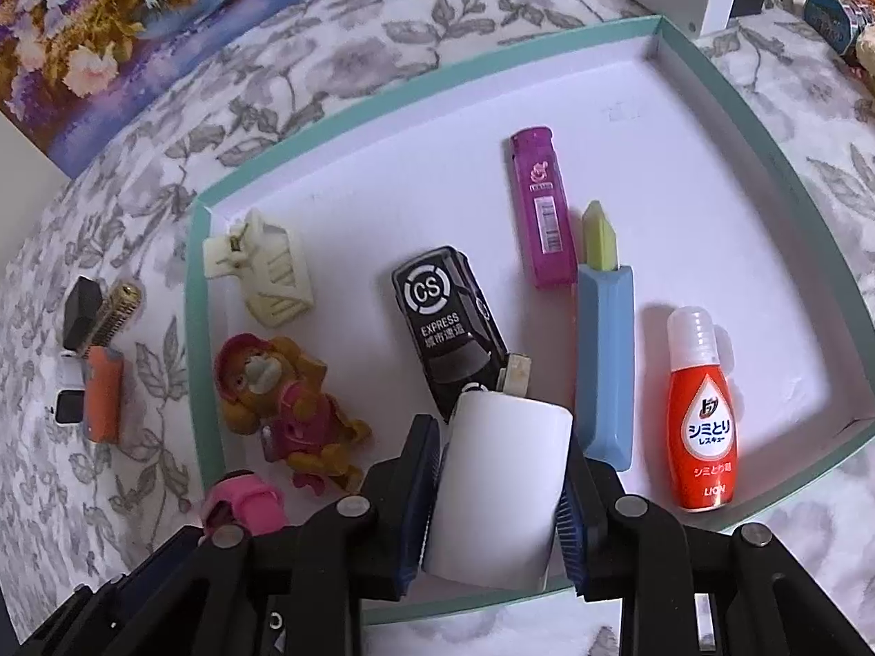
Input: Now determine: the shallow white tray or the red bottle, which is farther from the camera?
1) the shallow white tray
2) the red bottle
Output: 1)
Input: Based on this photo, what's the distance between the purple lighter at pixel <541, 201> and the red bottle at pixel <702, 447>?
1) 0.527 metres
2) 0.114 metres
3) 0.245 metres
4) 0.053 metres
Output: 2)
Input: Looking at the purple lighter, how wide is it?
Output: 0.021 metres
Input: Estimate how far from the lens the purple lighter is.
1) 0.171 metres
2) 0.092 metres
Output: 1)
